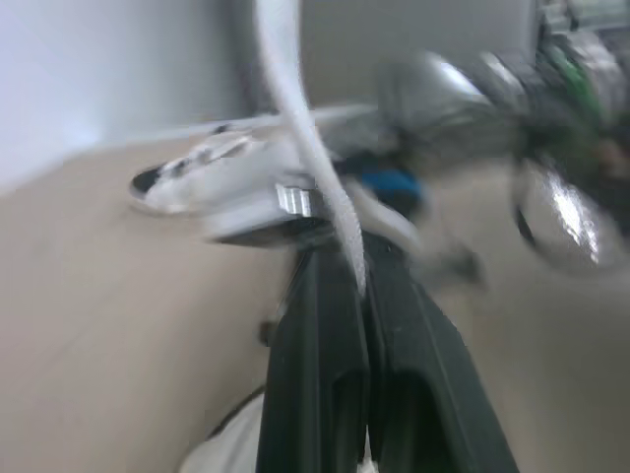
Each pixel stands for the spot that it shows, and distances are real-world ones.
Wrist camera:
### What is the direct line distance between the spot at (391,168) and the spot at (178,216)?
around 29.0 cm

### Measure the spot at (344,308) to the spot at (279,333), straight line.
around 1.2 cm

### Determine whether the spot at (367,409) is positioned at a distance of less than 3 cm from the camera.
no

